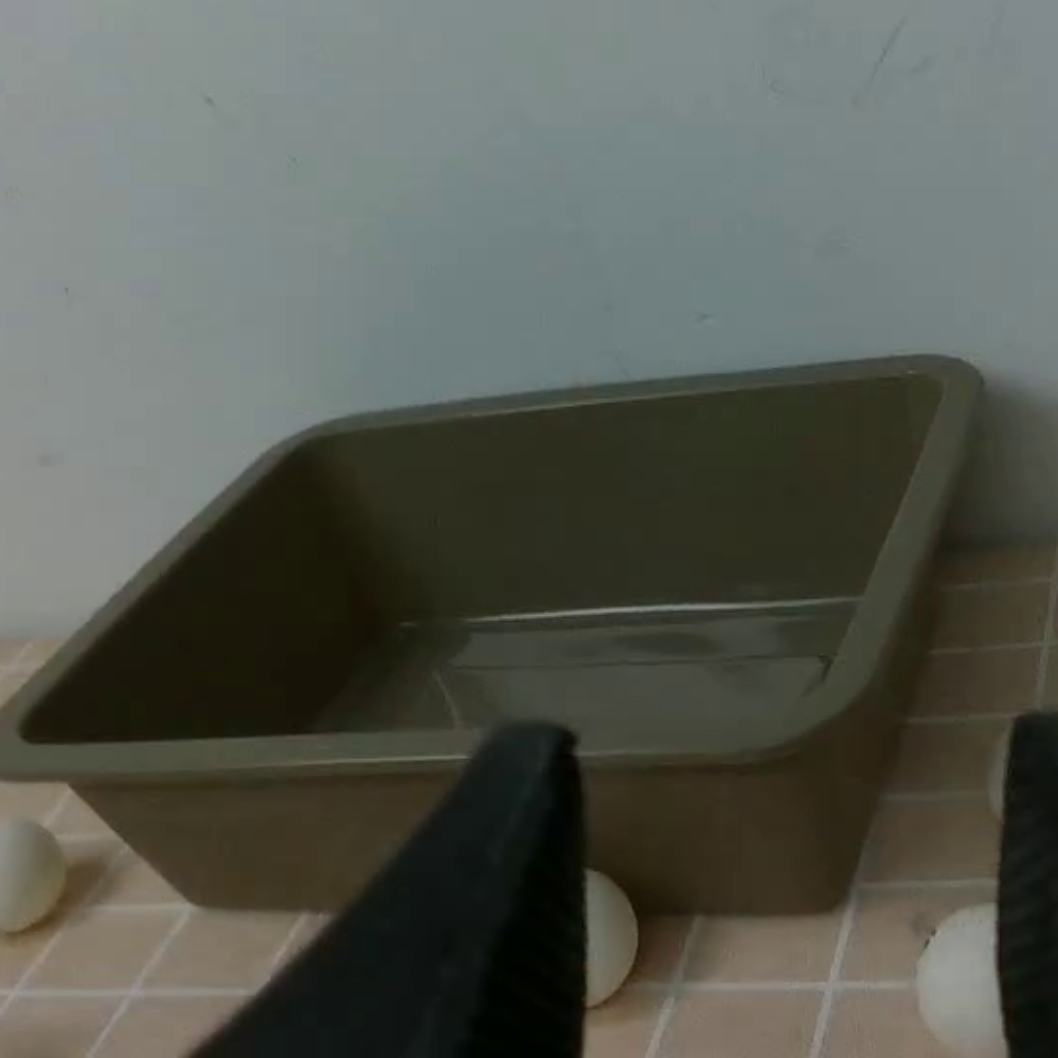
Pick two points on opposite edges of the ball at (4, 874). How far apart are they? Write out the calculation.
Physical size ≈ 3.8 cm
Endpoints: (4, 819), (4, 932)
Size in pixels = 932 − 819 = 113 px
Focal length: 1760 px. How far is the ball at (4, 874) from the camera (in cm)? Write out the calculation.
Distance = focal length × physical size / size in pixels = 1760 × 3.8 / 113 = 59.2 cm
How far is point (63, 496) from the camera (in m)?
0.804
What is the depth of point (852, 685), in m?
0.476
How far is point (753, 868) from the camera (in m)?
0.520
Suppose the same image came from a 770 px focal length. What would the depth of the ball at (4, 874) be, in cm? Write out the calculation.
Distance = focal length × physical size / size in pixels = 770 × 3.8 / 113 = 25.9 cm
